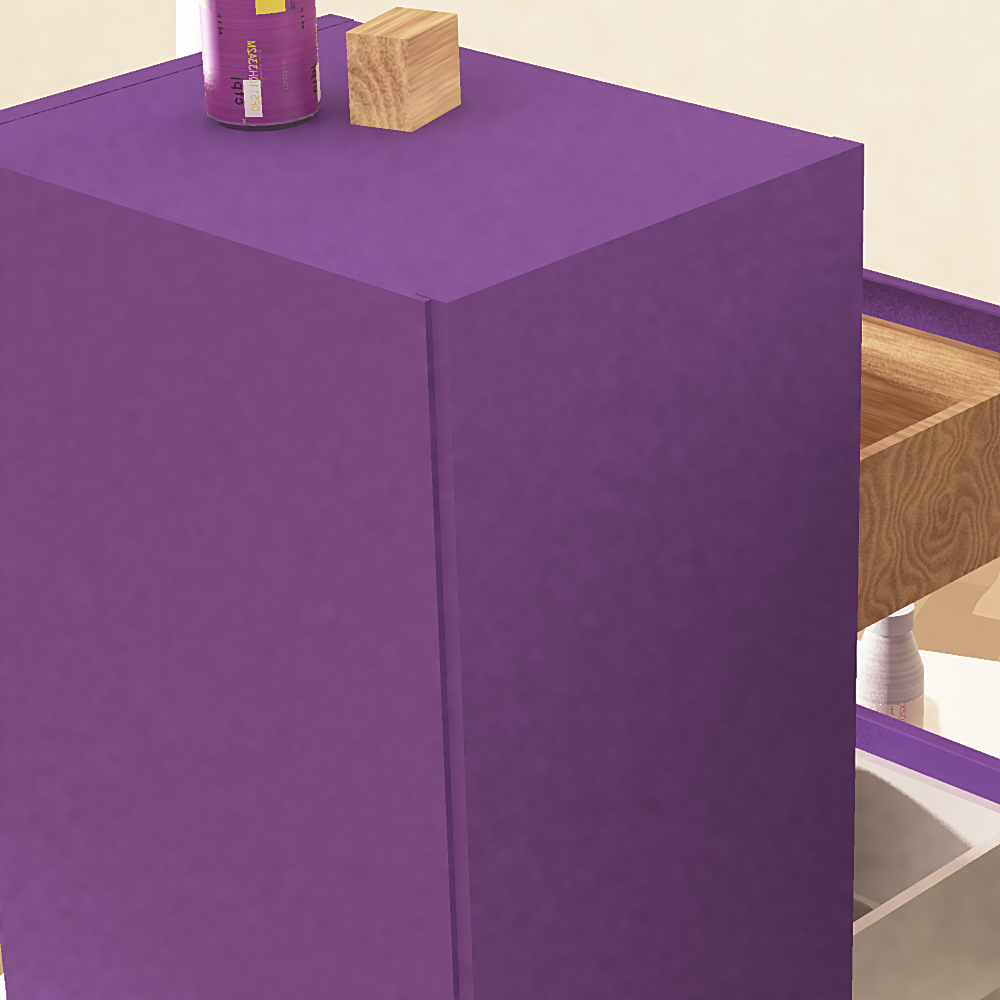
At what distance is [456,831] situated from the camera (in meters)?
1.40

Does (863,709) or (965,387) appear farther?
(863,709)

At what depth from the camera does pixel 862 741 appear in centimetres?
186.4

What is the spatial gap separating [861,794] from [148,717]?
50.2cm

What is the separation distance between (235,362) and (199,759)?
0.21m

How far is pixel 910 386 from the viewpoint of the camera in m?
1.74

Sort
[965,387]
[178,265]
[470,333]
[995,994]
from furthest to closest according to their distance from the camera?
1. [995,994]
2. [965,387]
3. [178,265]
4. [470,333]

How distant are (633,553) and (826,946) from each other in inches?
11.52

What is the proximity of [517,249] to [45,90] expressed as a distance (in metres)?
3.56

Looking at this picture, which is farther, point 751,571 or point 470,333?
point 751,571

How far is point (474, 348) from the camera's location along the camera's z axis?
1316mm

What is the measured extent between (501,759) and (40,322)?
297 millimetres

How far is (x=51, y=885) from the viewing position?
1637 mm

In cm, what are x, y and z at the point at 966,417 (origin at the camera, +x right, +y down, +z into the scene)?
(23.1, -4.1, 163.4)

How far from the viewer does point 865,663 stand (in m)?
1.98

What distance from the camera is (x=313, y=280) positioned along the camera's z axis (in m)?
1.34

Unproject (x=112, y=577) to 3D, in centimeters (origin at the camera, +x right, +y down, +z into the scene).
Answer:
(-17.8, 3.6, 151.5)

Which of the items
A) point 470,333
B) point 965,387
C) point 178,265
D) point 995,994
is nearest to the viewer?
point 470,333

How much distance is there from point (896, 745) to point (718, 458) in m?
0.44

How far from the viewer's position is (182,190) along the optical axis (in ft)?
4.72

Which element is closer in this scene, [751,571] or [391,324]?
[391,324]

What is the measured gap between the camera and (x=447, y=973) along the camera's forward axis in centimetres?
142.8

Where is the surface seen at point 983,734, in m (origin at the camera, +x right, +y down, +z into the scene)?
(0.309, 0.150, 2.109)
